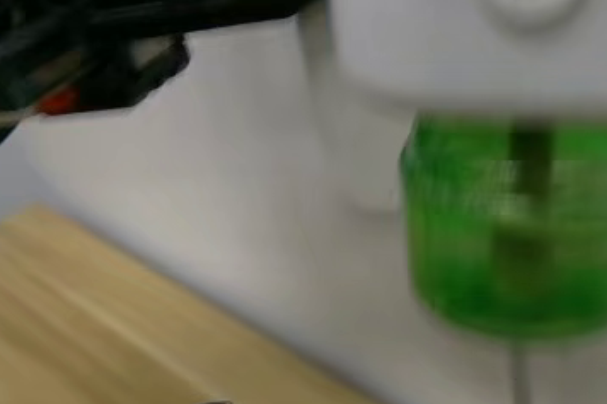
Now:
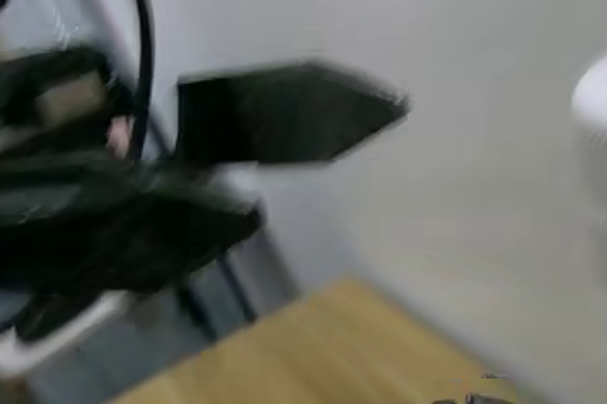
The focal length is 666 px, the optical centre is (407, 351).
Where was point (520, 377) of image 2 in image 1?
[236, 310]
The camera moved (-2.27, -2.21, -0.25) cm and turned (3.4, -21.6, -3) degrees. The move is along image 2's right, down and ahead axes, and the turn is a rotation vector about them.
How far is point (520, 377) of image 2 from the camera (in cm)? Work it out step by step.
In image 1: (236, 310)
Lens distortion: small
Without the rotation = (236, 310) rotated by (-3.4, 21.6, 3) degrees = (492, 348)
Parallax in y = 348 - 377 = -29 px
Pixels from centre = 348 - 351 = -3 px
Depth = (focal length × move down - pixels from centre × move ahead) / parallax = (666 × (-2.21) - (-3) × (-0.25)) / (-29) = (-1471.86 - 0.75) / (-29) = -1472.61 / (-29) = 50.8 cm
